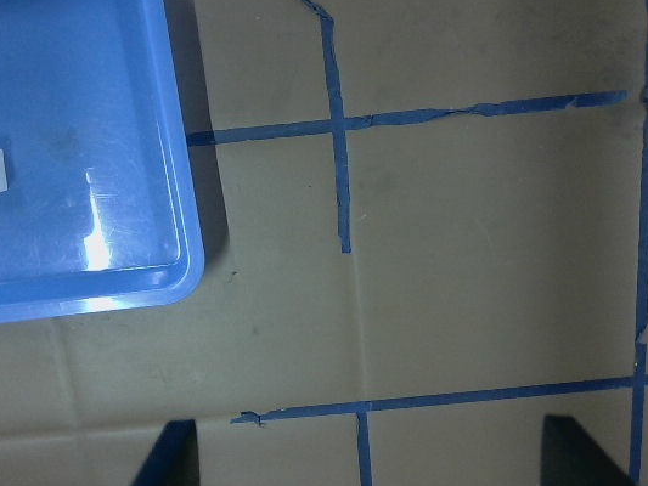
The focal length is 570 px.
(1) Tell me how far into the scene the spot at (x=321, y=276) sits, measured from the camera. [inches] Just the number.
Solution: 18.1
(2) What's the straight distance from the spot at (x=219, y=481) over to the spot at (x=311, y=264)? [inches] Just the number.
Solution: 8.6
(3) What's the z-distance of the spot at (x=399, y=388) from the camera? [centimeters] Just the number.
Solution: 48.6
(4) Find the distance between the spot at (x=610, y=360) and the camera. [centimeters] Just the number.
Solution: 48.1
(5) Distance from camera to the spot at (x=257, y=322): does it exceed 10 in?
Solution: yes
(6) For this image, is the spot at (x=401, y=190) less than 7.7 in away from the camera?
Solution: no
